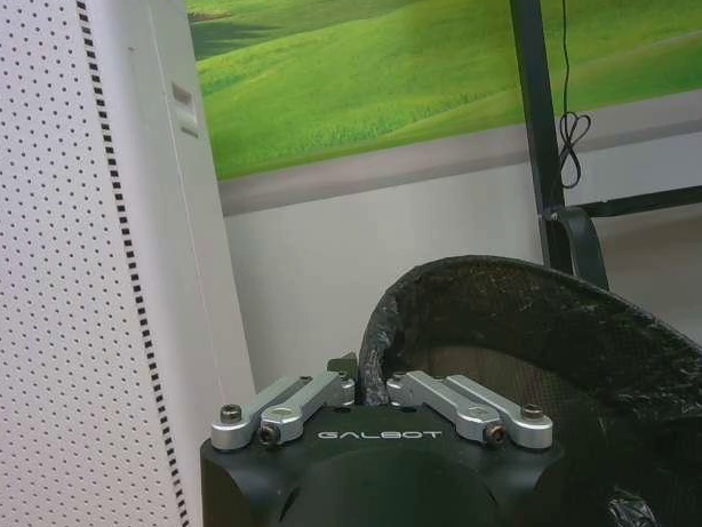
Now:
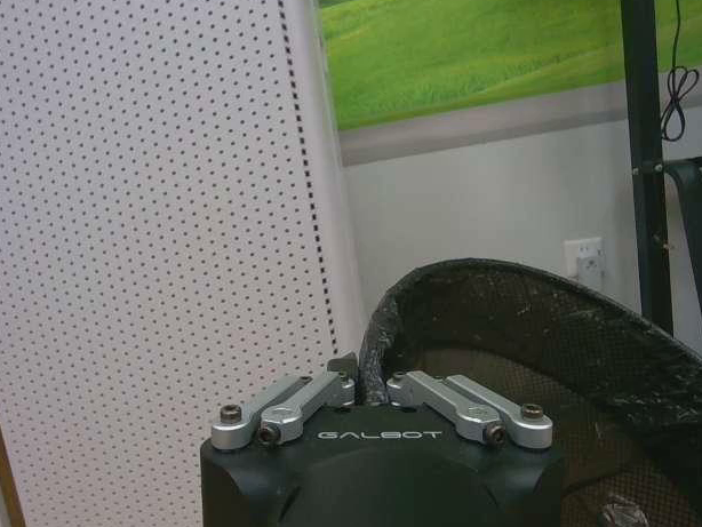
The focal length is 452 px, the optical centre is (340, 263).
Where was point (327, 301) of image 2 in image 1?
[156, 376]
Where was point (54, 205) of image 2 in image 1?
out of view
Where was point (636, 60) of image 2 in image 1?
[531, 103]
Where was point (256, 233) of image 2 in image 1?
[78, 306]
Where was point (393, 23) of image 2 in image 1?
[299, 66]
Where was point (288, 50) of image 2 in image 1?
[104, 115]
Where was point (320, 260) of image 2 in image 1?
[146, 333]
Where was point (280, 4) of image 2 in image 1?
[94, 67]
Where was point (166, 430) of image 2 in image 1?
out of view
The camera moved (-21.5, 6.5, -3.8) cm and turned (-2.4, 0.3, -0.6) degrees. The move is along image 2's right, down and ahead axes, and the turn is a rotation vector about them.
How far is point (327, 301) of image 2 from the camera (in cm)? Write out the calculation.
In image 1: (156, 376)
Lens distortion: small
With the camera's turn undone = (156, 376) rotated by (2.4, -0.3, 0.6) degrees = (154, 354)
Parallax in x = 154 - 327 = -173 px
Pixels from centre = 154 - 340 = -186 px
Depth = (focal length · move right - pixels from centre · move ahead) / parallax = (452 · (-21.5) - (-186) · (-3.8)) / (-173) = (-9718 - 706.8) / (-173) = -10424.8 / (-173) = 60.3 cm
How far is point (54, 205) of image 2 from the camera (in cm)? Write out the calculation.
In image 1: out of view, so can't triangulate
Depth by eye ≈ 60.7 cm
